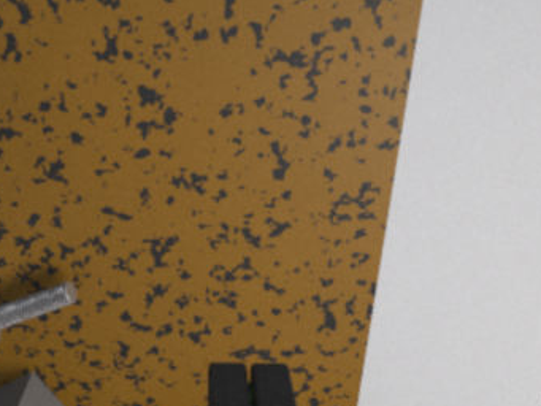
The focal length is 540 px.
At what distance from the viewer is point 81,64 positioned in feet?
0.630

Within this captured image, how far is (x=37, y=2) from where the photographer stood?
0.181m

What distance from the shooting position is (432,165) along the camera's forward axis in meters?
0.226

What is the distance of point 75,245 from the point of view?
0.732 feet

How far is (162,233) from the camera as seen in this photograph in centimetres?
22.5

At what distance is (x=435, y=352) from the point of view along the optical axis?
267 millimetres

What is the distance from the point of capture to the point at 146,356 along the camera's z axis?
0.824ft

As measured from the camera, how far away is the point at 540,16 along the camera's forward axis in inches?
8.12

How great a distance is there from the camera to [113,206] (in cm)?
21.8
